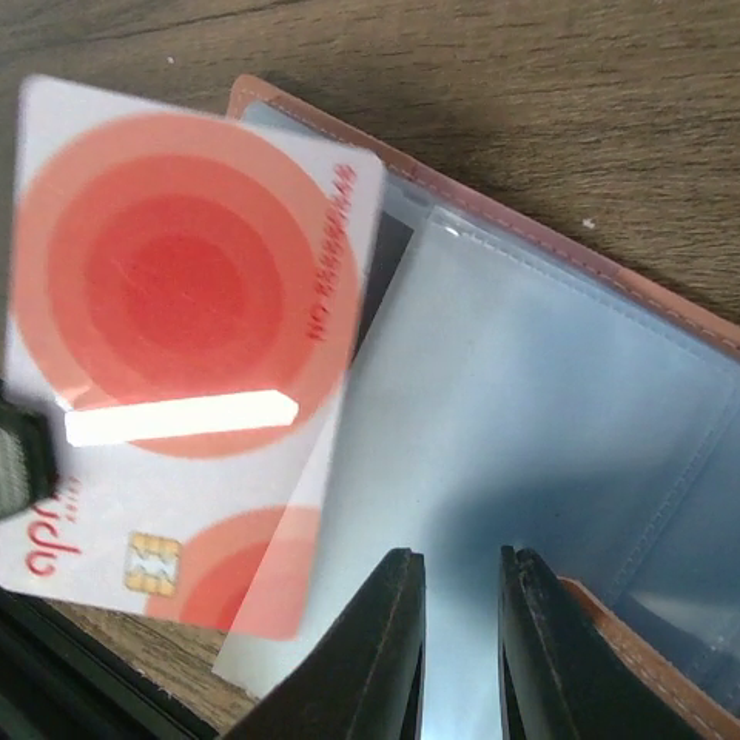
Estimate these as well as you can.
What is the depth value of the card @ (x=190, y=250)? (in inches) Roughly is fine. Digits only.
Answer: 4
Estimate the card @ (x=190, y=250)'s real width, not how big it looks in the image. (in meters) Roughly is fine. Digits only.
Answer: 0.05
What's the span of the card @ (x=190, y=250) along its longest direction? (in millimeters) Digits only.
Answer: 84
